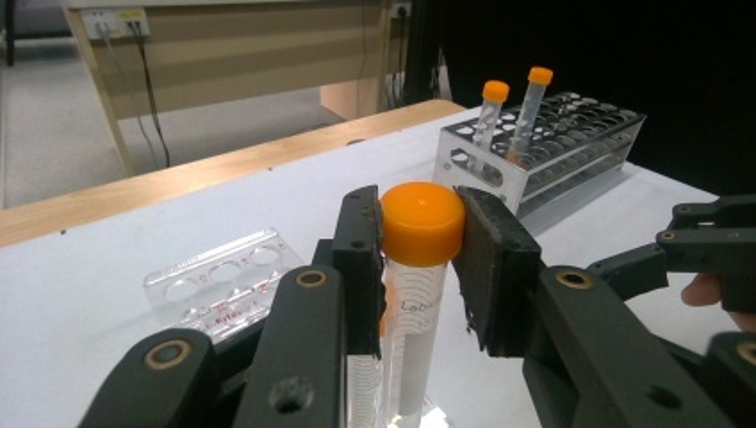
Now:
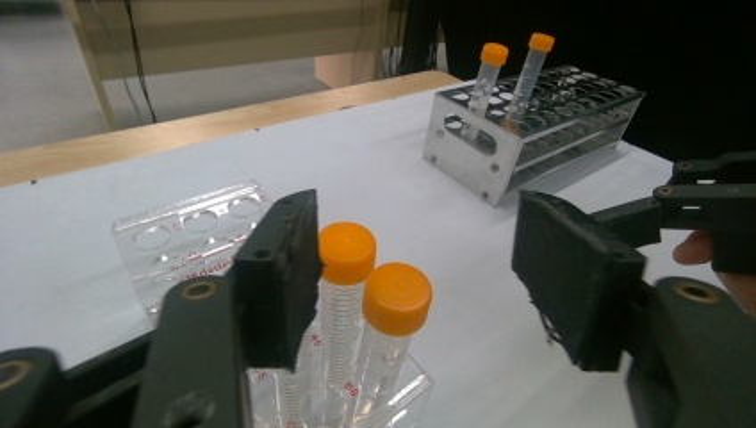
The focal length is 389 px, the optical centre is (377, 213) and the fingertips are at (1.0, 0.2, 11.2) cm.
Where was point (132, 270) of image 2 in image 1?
[164, 323]
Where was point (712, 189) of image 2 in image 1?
[713, 234]
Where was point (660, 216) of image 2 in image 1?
[665, 261]
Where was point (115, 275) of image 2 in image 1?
[145, 325]
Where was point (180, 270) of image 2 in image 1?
[205, 317]
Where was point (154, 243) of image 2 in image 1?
[183, 295]
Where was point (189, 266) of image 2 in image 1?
[213, 313]
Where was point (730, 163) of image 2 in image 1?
[728, 206]
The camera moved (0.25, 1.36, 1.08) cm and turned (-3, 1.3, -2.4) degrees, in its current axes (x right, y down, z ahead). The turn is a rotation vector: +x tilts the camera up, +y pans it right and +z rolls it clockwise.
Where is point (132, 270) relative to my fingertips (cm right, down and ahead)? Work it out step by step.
Match in image 1: (164, 323)
Lens distortion: small, but the point shifts too little to triangulate reliably
Estimated depth ≈ 17.7 cm
Right of the camera ≈ -11.3 cm
Down from the camera ≈ 2.6 cm
Offset = (right, down, depth) - fingertips = (-11.3, 2.6, 17.7) - (1.0, 0.2, 11.2) = (-12.3, 2.4, 6.5) cm
Is that point where the fingertips would close? no
